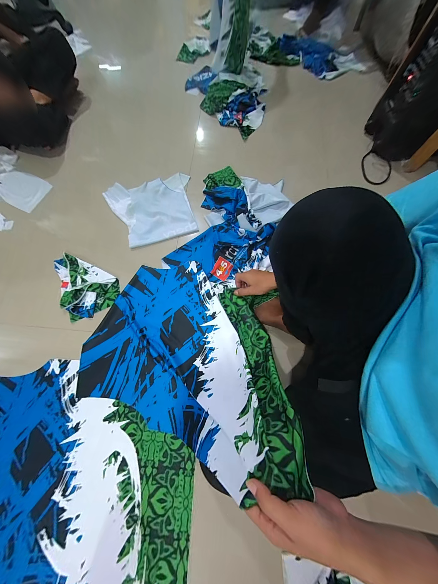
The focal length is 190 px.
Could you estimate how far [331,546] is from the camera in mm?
221

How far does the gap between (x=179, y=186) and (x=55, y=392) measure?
2.797 feet

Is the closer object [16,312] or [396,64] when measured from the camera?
[16,312]

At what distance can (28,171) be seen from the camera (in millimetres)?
877

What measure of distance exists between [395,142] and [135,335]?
1.229 metres

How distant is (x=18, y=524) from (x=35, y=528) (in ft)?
0.144

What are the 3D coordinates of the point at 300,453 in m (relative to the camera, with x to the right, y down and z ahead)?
(0.131, 0.260, 0.308)

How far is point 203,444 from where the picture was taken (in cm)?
42.3

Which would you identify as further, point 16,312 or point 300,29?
point 300,29

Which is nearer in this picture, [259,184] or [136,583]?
[136,583]

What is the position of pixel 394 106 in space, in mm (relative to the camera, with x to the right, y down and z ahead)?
(658, -694, 717)

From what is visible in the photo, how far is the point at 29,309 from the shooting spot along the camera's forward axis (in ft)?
2.191

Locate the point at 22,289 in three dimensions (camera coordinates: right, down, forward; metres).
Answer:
(-0.713, -0.009, 0.696)

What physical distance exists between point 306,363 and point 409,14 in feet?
4.934

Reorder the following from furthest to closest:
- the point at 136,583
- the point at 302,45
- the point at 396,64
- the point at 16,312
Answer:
the point at 302,45 → the point at 396,64 → the point at 16,312 → the point at 136,583

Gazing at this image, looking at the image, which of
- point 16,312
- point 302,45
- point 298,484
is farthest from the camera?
point 302,45

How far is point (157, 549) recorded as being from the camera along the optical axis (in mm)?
464

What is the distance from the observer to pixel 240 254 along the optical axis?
714mm

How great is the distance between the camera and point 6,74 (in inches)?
29.94

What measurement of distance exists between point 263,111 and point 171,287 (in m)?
0.988

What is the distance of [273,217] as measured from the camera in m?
0.739

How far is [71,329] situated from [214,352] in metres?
0.483

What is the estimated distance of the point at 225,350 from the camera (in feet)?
1.895
